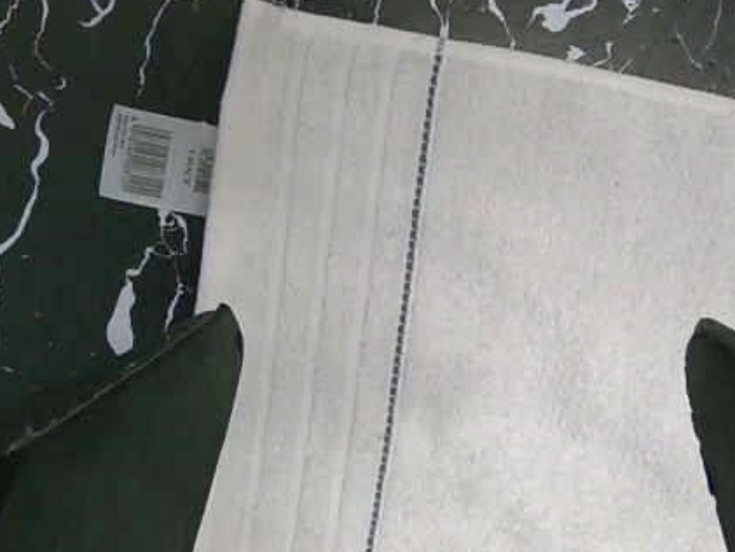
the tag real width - 0.033 metres
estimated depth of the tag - 0.241 metres
